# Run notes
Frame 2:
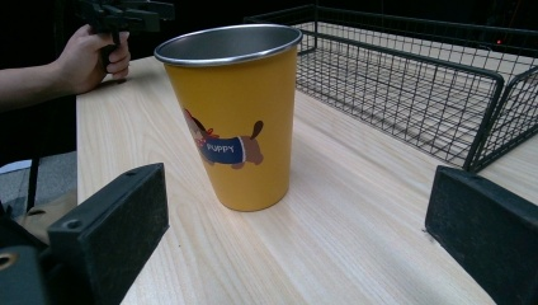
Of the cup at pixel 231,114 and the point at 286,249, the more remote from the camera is the point at 286,249.
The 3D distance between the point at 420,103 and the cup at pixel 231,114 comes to 10.0 in.
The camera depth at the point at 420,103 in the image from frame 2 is 12.2 in.
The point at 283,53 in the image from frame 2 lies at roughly 5.5 in from the camera.
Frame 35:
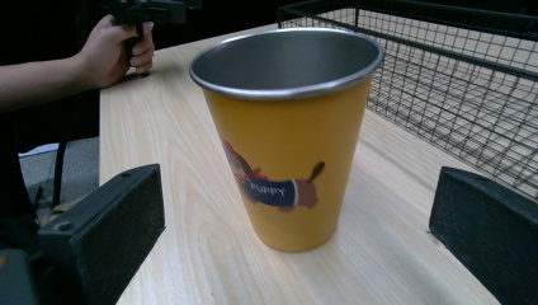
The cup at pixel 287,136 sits 4.2 in from the camera.
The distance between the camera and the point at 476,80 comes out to 12.6 in.
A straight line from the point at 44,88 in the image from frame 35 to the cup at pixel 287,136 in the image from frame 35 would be 16.6 in long.
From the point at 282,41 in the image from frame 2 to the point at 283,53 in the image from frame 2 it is 2.0 in.
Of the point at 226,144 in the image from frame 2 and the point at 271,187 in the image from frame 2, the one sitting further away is the point at 271,187 in the image from frame 2.
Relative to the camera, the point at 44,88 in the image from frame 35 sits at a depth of 14.8 in.
